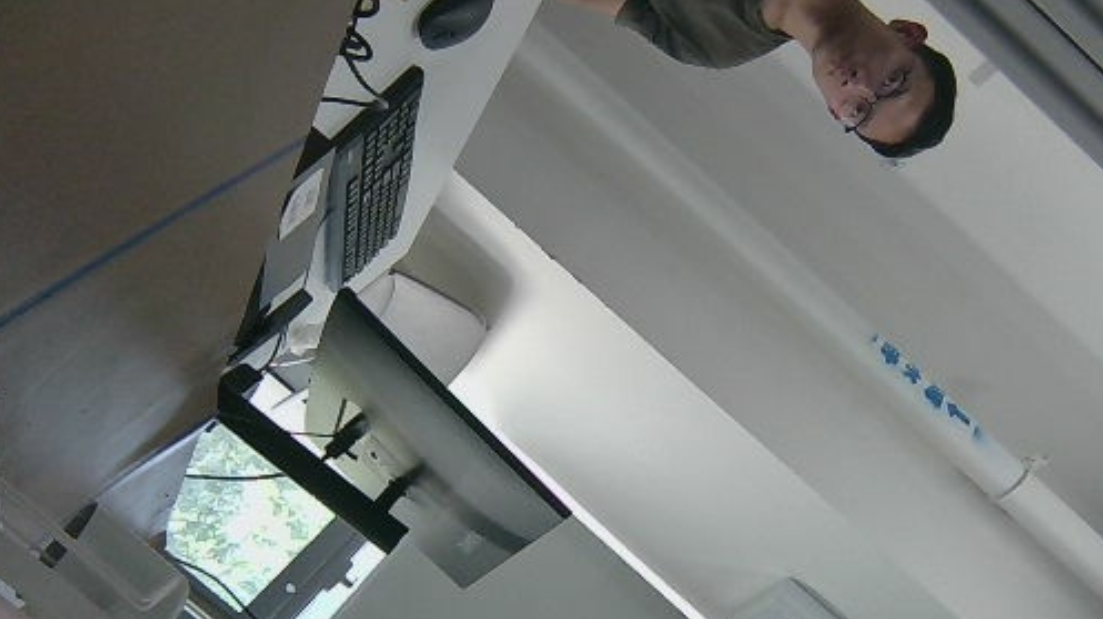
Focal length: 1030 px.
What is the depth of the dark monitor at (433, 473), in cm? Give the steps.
Actual span ≈ 31.1 cm
Endpoints: (316, 356), (513, 553)
Apparent span = √((513 - 316)² + (553 - 356)²) = 279 px
Distance from the camera = focal length × actual span / apparent span = 1030 × 31.1 / 279 = 114.8 cm
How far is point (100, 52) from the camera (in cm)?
46.8
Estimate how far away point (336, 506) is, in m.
1.202
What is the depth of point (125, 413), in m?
0.853
